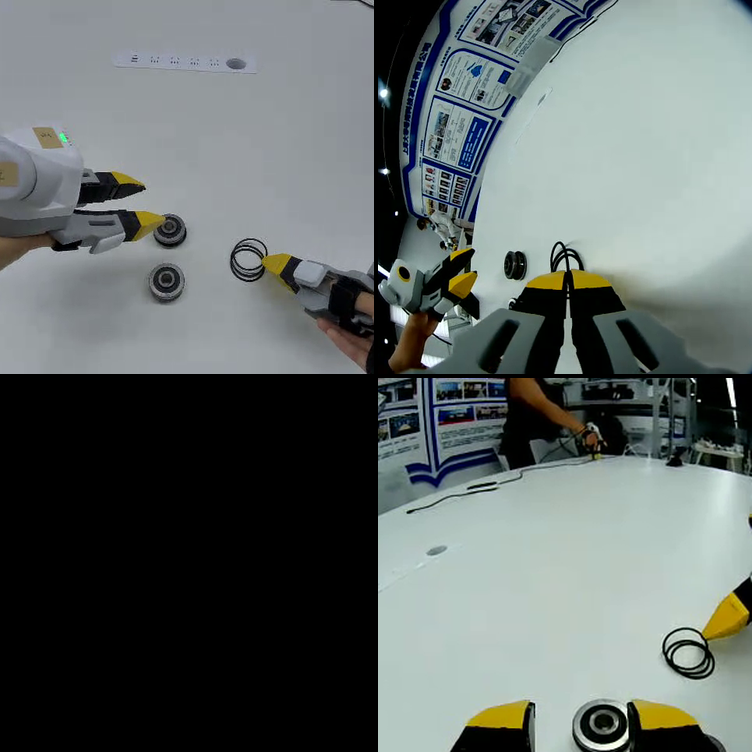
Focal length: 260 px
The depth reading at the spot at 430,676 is 21.0 centimeters.
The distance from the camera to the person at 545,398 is 120.9 centimeters.
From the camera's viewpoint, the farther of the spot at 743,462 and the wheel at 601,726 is the spot at 743,462.
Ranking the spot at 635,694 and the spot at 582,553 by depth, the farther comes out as the spot at 582,553.
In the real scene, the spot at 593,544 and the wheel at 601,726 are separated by 31.8 centimeters, point to point.
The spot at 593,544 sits 43.3 centimeters from the camera.
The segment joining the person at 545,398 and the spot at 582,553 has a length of 119.2 centimeters.
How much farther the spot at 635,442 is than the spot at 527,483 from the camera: 133.8 centimeters.
